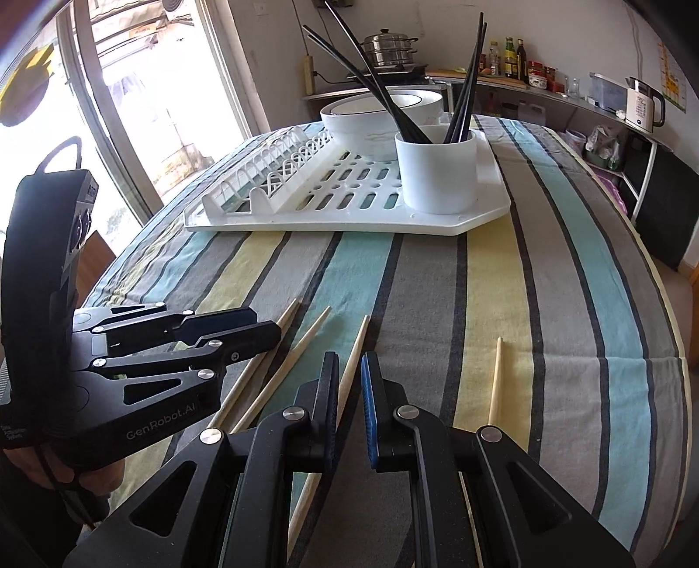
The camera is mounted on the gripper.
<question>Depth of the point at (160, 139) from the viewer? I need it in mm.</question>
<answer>~2098 mm.</answer>
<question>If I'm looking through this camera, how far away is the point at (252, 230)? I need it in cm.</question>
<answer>~24.8 cm.</answer>
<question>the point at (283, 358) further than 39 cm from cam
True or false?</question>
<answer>False.</answer>
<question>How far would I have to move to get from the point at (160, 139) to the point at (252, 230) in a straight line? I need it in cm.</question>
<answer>~320.5 cm.</answer>
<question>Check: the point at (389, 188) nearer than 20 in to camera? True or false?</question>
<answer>True.</answer>
